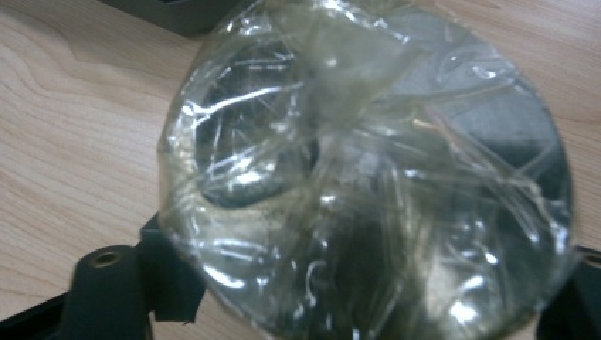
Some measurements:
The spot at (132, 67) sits 16.8 cm from the camera.
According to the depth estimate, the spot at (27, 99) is 15.8 cm from the camera.
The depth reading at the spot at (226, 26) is 17.2 cm.
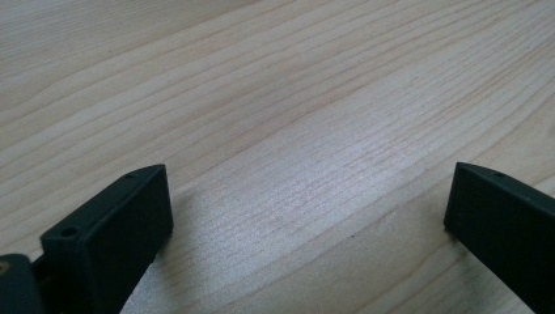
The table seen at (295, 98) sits 16.1 cm from the camera.
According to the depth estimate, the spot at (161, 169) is 9.0 cm from the camera.
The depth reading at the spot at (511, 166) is 13.7 cm.
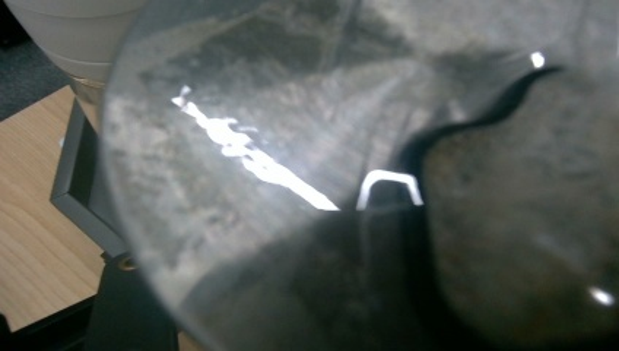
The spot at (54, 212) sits 29.3 cm from the camera.
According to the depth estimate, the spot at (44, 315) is 25.0 cm from the camera.
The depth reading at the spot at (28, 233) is 28.1 cm.
